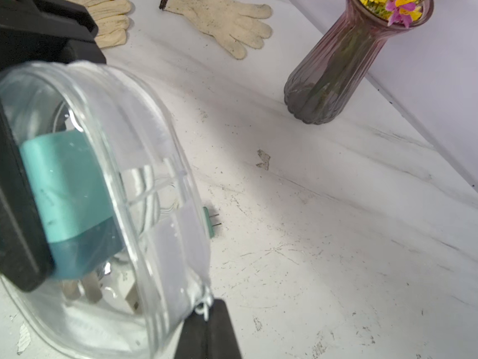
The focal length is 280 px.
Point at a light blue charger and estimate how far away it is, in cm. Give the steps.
Pixel: (67, 194)
Edge pixels: (55, 133), (90, 272)
Span in pixels = sqrt((90 - 55)^2 + (272 - 133)^2) = 143 px
True span: about 4.6 cm
Depth = focal length * true span / span in pixels = 280 * 4.6 / 143 = 9.0 cm
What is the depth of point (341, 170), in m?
0.47
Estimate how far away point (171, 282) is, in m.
0.09
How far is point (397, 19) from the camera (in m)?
0.30
